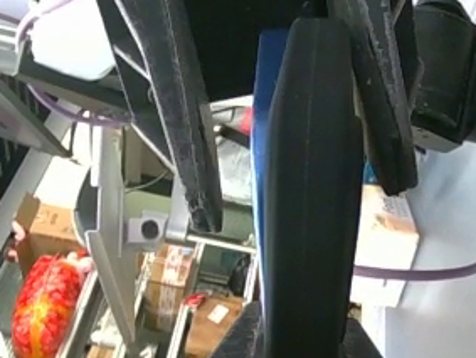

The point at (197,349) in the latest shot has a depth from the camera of three thousand four hundred seventy-five millimetres.
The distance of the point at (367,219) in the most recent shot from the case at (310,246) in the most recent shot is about six hundred sixty-five millimetres.
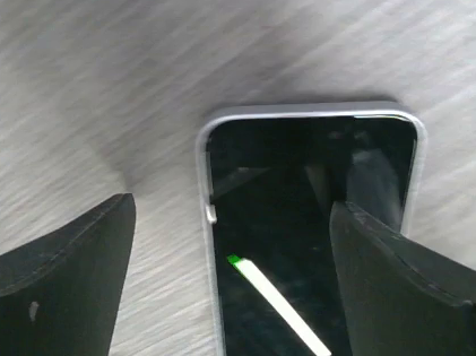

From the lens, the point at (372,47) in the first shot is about one hundred forty-one millimetres away.
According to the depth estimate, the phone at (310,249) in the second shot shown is one hundred sixty-six millimetres from the camera.
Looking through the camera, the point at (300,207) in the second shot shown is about one hundred fifty-five millimetres away.
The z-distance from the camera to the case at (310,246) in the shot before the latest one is ninety-one millimetres.
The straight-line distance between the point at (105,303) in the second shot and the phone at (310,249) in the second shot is seventy-seven millimetres.
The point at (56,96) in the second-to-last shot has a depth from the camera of five hundred thirty-eight millimetres.
